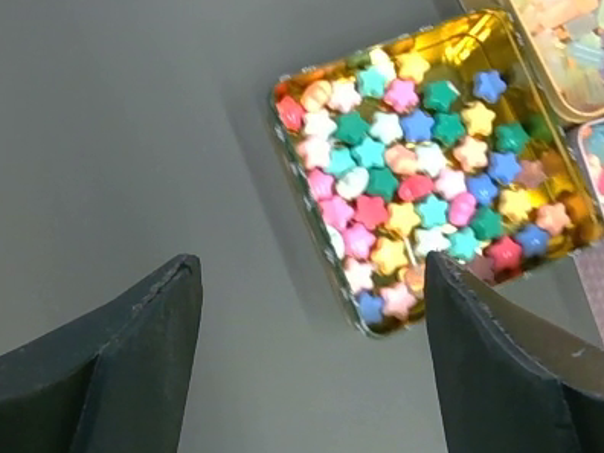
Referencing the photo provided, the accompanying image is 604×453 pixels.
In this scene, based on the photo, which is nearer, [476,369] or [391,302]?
[476,369]

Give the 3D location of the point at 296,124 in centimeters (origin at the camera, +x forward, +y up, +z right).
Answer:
(40.2, 7.0, -0.4)

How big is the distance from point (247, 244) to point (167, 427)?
285 mm

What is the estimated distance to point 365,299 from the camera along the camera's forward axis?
0.388 metres

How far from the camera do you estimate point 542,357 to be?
84 millimetres

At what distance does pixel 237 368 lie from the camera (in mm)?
394

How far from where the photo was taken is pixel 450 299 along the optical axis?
0.392 feet

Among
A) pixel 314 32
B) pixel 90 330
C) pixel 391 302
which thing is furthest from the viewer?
pixel 314 32

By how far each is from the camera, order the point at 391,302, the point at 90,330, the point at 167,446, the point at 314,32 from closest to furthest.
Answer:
the point at 90,330
the point at 167,446
the point at 391,302
the point at 314,32

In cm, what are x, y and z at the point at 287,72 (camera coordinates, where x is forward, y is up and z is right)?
(41.7, 10.9, -1.0)

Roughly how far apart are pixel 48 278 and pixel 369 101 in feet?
0.801

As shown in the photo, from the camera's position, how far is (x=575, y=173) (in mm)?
390

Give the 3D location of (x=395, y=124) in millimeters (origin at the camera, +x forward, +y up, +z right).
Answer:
(405, 70, 64)

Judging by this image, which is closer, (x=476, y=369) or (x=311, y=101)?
(x=476, y=369)

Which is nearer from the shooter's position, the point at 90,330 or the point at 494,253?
the point at 90,330

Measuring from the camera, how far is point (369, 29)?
426 millimetres

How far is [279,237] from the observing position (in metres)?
0.405

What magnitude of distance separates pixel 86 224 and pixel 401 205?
0.686 feet

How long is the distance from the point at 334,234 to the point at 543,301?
0.518ft

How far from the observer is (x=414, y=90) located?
409 millimetres

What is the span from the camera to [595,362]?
0.082m

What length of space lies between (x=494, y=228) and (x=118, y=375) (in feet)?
1.143

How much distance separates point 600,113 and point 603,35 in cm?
9.4
